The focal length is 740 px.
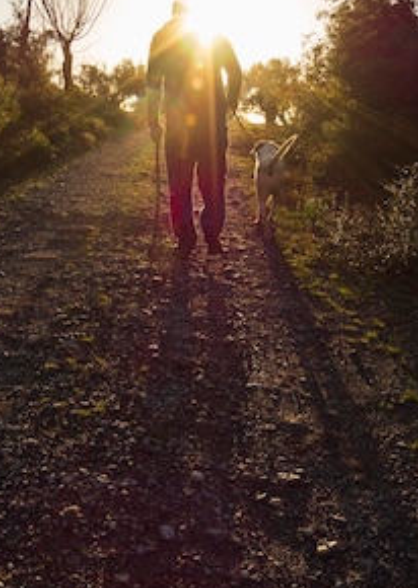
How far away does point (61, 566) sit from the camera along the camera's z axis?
3.56m

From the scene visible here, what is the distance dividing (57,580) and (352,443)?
7.86 feet

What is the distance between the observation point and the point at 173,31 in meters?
8.80

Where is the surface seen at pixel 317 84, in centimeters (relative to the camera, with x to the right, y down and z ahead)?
(243, -469, 1700)

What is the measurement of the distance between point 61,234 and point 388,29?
8.56 meters

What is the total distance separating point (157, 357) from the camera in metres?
6.27

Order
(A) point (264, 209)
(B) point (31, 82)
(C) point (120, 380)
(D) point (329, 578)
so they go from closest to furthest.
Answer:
(D) point (329, 578) → (C) point (120, 380) → (A) point (264, 209) → (B) point (31, 82)

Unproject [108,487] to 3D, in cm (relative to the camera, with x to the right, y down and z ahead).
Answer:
(-59, 115, 429)

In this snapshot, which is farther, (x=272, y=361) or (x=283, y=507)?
(x=272, y=361)

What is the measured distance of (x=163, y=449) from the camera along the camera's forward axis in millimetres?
4785

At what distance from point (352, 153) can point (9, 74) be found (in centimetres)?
1547

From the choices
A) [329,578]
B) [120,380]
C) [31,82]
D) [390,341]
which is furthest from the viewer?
[31,82]

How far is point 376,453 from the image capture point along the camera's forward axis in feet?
16.3

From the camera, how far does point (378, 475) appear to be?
4669mm

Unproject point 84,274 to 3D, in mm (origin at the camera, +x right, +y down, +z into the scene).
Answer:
(-1462, -217, 8640)

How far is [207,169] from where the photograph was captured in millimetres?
8727

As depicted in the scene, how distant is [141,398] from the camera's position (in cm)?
550

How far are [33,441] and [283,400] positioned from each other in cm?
195

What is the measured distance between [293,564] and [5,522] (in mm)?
1550

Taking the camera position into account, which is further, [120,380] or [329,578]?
[120,380]

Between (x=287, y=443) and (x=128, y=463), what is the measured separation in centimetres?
113

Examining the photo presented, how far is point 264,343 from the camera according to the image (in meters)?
6.82

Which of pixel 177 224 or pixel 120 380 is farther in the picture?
pixel 177 224
